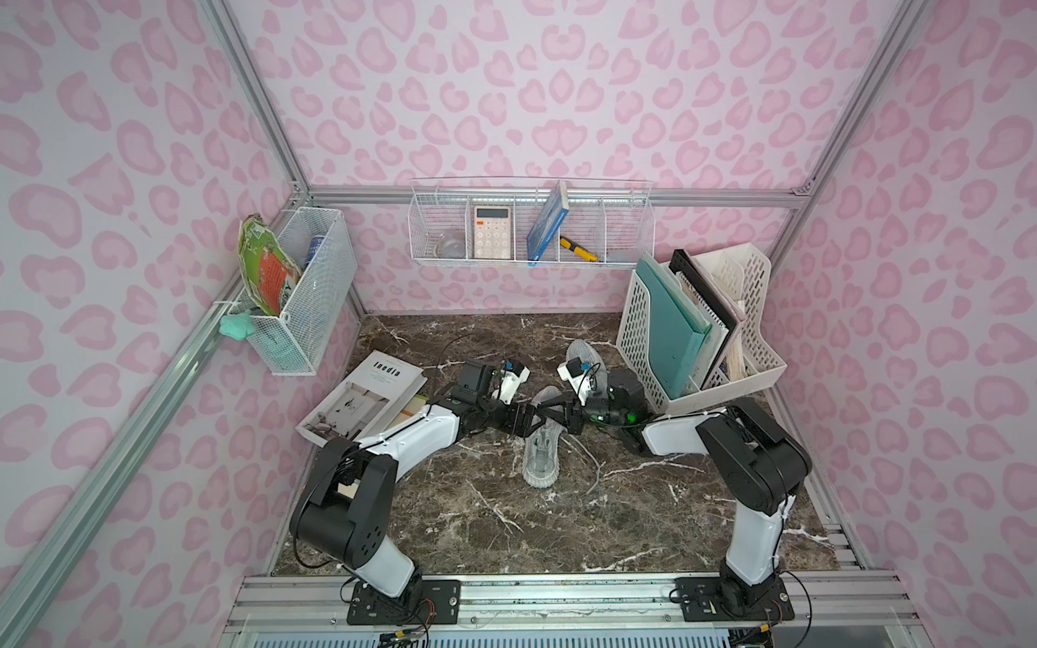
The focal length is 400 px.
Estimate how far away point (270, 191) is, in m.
0.87
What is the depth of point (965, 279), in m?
0.65
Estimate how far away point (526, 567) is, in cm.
79.1
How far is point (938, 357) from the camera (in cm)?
69.8
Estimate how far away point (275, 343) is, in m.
0.75
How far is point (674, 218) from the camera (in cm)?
104.1
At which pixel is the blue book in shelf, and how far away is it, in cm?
(543, 235), 91.8 cm
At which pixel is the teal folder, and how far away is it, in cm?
(679, 325), 78.4 cm
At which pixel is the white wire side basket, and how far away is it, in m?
(292, 342), 0.745 m
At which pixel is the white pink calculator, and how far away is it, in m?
(492, 224), 0.966 m
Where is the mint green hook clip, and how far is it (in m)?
(235, 326), 0.631 m
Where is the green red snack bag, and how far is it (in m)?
(267, 269), 0.762 m
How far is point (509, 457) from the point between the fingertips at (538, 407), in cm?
15.3
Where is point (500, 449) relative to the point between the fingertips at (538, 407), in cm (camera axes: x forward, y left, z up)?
7.4, 8.7, -10.8
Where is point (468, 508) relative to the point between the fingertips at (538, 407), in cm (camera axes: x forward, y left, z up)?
-1.5, 15.0, -21.3
